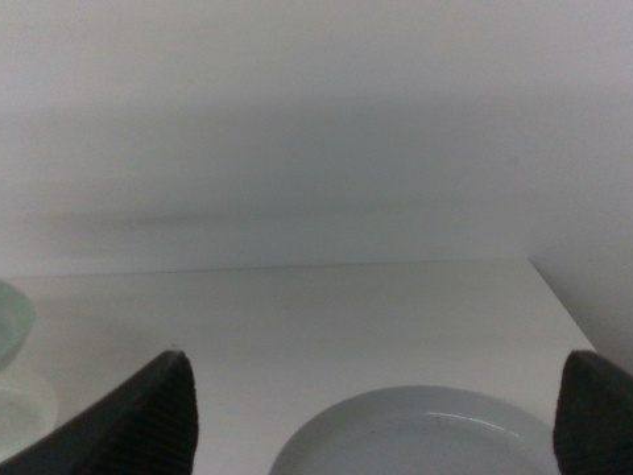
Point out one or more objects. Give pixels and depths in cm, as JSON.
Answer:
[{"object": "grey bowl", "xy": [418, 436], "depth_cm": 38.7}]

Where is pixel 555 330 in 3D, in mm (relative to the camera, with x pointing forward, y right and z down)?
(513, 208, 81)

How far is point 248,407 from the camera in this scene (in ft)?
1.42

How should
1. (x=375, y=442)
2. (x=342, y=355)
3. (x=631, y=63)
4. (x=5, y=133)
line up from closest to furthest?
(x=375, y=442) < (x=342, y=355) < (x=631, y=63) < (x=5, y=133)

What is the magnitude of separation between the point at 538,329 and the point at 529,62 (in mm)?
257

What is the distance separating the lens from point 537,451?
0.36 meters

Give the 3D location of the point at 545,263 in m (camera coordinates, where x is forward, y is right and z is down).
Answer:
(0.655, 0.254, 0.029)

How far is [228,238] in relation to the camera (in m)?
0.65

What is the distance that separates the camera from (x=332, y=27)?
568mm

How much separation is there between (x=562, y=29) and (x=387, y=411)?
1.314 ft

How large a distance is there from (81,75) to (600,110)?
514 millimetres

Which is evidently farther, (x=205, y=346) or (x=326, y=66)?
(x=326, y=66)

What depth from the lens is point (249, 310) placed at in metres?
0.57

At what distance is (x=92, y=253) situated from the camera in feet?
2.17

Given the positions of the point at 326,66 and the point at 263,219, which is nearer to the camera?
the point at 326,66

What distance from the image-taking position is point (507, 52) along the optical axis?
0.57 metres

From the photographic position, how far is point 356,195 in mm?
629

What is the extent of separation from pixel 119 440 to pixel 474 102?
0.56m
